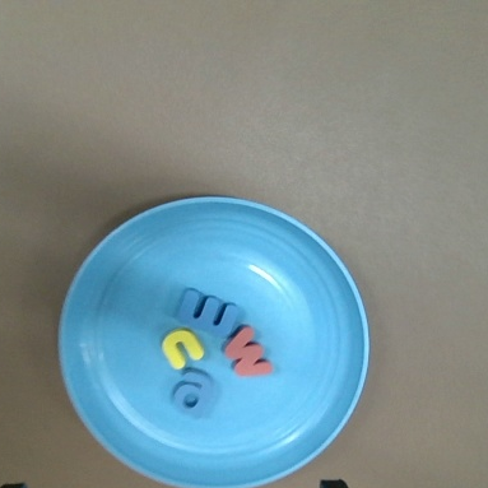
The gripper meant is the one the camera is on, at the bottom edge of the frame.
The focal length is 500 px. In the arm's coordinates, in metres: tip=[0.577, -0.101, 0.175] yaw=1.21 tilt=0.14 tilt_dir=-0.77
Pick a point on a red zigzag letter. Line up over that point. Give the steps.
Red zigzag letter: at (244, 351)
Spot straight below the gripper: (202, 336)
Error right in the picture ≈ 0.028 m
Error up in the picture ≈ -0.009 m
Picture right, in the arm's axes = (cos(yaw), sin(yaw)) = (cos(1.21), sin(1.21)) = (0.353, 0.936)
Picture up, in the arm's axes = (-sin(yaw), cos(yaw)) = (-0.936, 0.353)
Move = error right × picture right + error up × picture up = 0.028 × (0.353, 0.936) + (-0.009) × (-0.936, 0.353) = (0.018, 0.023) m
New position = tip + move = (0.577, -0.101) + (0.018, 0.023) = (0.595, -0.078) m
Length of the move = √(0.018² + 0.023²) = 0.029 m
Lined up before the move (within 0.02 m)? 0.029 ≥ 0.02, so no
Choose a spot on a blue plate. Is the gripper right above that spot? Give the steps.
Blue plate: at (207, 426)
Spot straight below the gripper: (202, 336)
Error right in the picture ≈ 0.003 m
Error up in the picture ≈ -0.065 m
Picture right, in the arm's axes = (cos(yaw), sin(yaw)) = (cos(1.21), sin(1.21)) = (0.353, 0.936)
Picture up, in the arm's axes = (-sin(yaw), cos(yaw)) = (-0.936, 0.353)
Move = error right × picture right + error up × picture up = 0.003 × (0.353, 0.936) + (-0.065) × (-0.936, 0.353) = (0.062, -0.020) m
New position = tip + move = (0.577, -0.101) + (0.062, -0.020) = (0.639, -0.121) m
Length of the move = √(0.062² + (-0.020)²) = 0.065 m
Lined up (within 0.02 m)? 0.065 ≥ 0.02, so no
